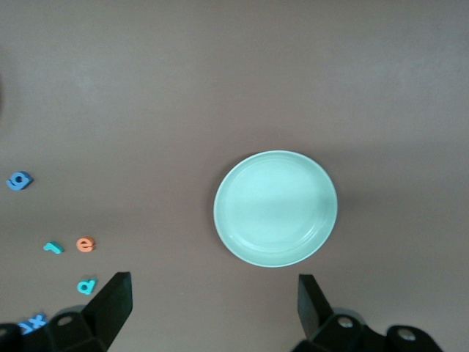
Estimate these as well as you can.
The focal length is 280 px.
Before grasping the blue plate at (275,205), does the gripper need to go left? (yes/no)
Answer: No.
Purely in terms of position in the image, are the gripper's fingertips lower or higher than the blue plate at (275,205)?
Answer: In the image, the gripper's fingertips appear lower than the blue plate at (275,205).
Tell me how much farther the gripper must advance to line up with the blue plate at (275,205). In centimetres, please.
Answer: Still 30.8 cm.
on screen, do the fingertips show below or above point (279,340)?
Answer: The fingertips appear above point (279,340) in the image.
